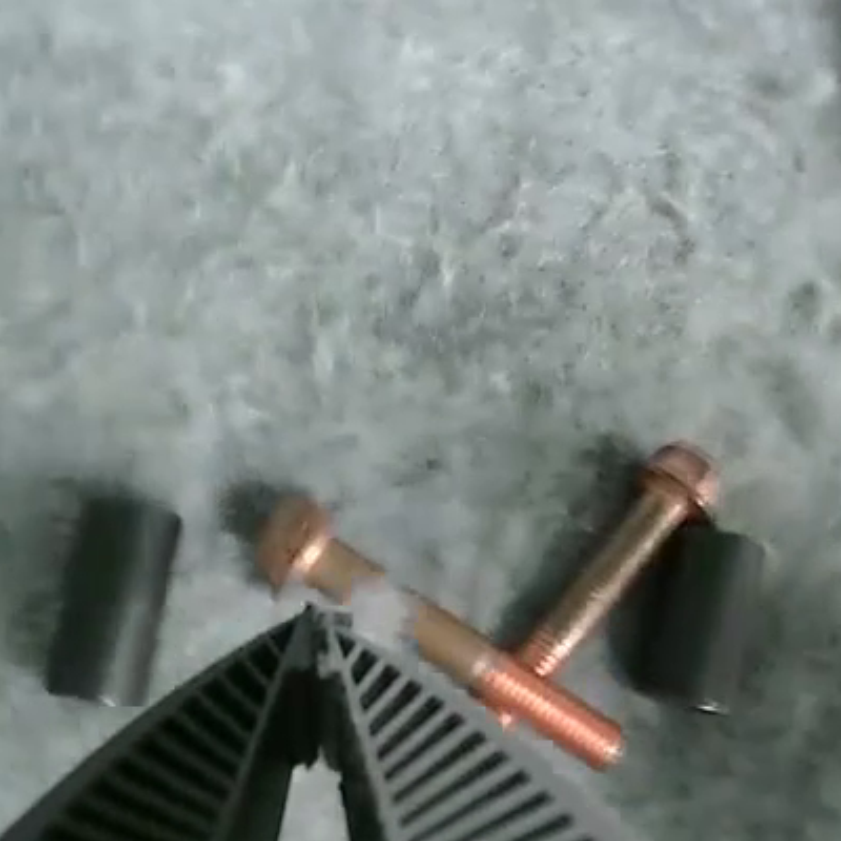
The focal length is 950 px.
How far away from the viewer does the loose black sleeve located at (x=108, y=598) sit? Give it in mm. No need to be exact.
156 mm.

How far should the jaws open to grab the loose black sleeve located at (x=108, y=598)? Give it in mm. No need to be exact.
17 mm.

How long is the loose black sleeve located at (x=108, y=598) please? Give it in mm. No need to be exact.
35 mm.

